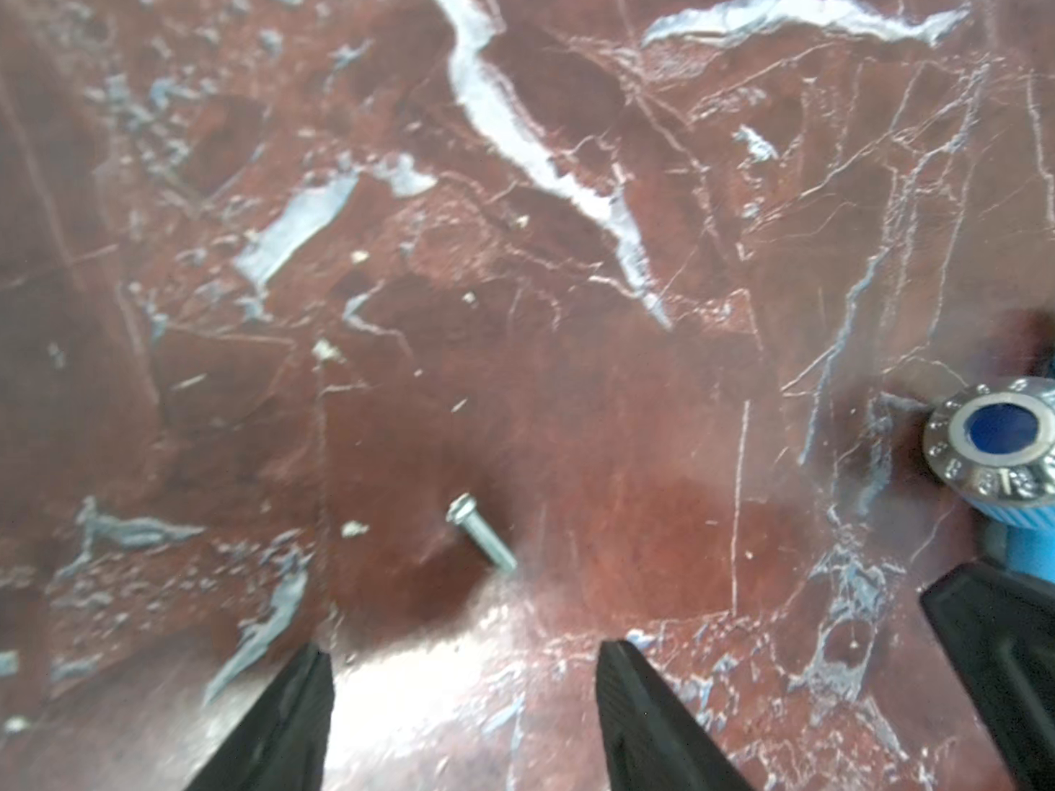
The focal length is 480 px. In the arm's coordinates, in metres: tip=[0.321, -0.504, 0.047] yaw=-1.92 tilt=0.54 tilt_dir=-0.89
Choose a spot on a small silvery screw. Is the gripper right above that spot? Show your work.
Small silvery screw: at (462, 513)
Going straight down, the gripper lands at: (431, 602)
Error right in the image ≈ 0.006 m
Error up in the image ≈ 0.022 m
Image right, in the arm's axes = (cos(yaw), sin(yaw)) = (cos(-1.92), sin(-1.92)) = (-0.342, -0.940)
Image up, in the arm's axes = (-sin(yaw), cos(yaw)) = (0.940, -0.342)
Move = error right × image right + error up × image up = 0.006 × (-0.342, -0.940) + 0.022 × (0.940, -0.342) = (0.019, -0.013) m
New position = tip + move = (0.321, -0.504) + (0.019, -0.013) = (0.340, -0.517) m
Length of the move = √(0.019² + (-0.013)²) = 0.023 m
Lined up (within 0.02 m)? 0.023 ≥ 0.02, so no
